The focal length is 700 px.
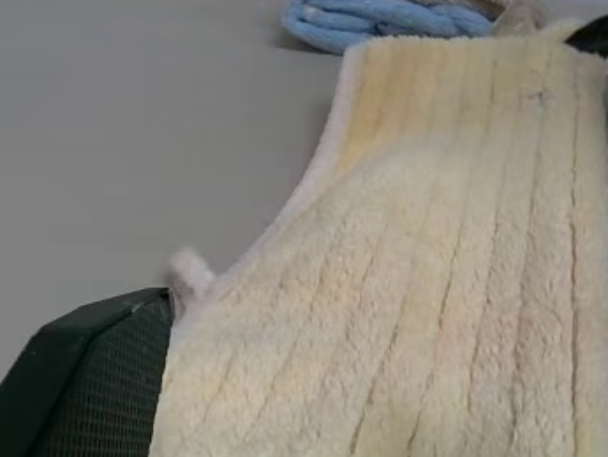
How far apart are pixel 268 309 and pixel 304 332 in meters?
0.01

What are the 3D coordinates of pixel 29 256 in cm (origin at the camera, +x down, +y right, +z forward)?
(0.9, -9.0, 22.9)

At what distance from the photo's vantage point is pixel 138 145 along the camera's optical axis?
30.7cm

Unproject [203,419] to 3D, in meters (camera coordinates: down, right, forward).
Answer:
(0.043, -0.022, 0.155)

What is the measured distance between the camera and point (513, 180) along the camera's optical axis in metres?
0.25

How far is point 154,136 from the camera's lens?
31.7cm

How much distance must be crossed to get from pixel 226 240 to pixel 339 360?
0.09 m

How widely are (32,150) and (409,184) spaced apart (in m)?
0.16

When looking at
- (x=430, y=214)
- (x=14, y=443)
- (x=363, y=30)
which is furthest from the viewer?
(x=363, y=30)

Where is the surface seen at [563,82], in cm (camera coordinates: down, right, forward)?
(-6.5, 11.5, 30.5)

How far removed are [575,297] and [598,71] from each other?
162 mm

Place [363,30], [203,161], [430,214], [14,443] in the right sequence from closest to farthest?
[14,443]
[430,214]
[203,161]
[363,30]

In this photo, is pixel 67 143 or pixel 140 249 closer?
pixel 140 249

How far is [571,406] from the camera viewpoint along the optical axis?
0.512 ft

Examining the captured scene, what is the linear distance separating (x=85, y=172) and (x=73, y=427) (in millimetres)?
227

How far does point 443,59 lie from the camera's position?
32.6cm

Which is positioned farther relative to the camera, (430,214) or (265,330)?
(430,214)

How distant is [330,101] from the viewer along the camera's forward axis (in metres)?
0.37

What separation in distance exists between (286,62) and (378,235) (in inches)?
8.99

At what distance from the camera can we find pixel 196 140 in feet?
1.04

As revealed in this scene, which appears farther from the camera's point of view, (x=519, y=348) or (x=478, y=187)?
(x=478, y=187)

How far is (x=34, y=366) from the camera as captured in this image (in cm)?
7.3

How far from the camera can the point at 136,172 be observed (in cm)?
28.5
